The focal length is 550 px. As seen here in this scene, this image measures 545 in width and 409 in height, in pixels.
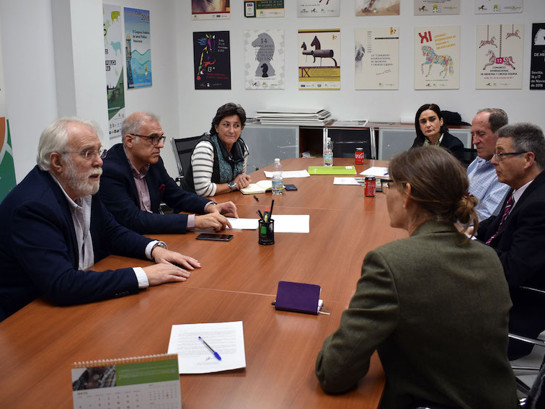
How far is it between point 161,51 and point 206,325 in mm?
4974

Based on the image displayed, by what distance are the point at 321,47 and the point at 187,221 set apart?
3.83 meters

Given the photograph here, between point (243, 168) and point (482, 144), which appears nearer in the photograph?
point (482, 144)

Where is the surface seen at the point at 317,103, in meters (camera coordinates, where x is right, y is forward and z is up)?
(0.51, 6.20, 1.13)

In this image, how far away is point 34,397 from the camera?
1.40 meters

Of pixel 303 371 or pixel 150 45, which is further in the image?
pixel 150 45

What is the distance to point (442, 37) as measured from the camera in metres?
5.69

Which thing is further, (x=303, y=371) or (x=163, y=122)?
(x=163, y=122)

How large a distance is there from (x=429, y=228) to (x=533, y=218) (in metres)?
1.06

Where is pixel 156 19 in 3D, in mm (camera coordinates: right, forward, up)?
(-1253, 6018, 2007)

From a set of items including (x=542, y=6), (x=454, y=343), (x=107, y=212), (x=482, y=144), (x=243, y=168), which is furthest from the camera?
(x=542, y=6)

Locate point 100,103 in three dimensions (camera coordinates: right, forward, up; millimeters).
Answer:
(-1420, 4599, 834)

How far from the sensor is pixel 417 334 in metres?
1.39

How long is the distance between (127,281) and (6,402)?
682 mm

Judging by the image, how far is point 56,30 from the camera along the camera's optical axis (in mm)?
4264

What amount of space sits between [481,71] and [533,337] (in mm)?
3918

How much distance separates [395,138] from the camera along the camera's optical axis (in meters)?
5.65

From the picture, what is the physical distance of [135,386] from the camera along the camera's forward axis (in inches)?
51.1

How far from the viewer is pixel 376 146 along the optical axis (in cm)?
587

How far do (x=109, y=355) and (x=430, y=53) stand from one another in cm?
508

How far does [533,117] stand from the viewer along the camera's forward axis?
561cm

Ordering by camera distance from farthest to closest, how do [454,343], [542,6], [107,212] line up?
1. [542,6]
2. [107,212]
3. [454,343]

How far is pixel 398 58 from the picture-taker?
230 inches
